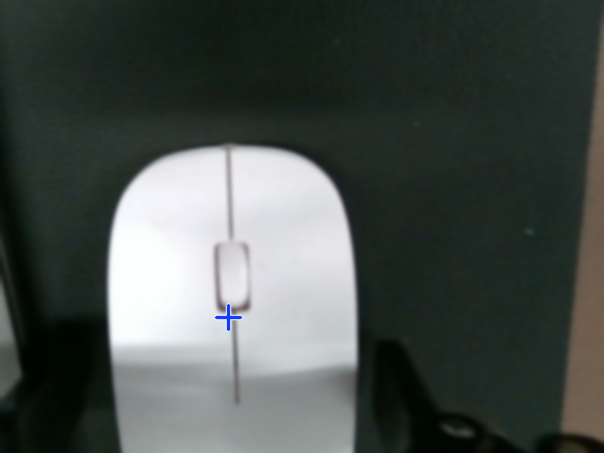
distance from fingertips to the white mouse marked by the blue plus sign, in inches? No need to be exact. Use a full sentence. The white mouse marked by the blue plus sign is located 2 inches from the end effector's fingertips.
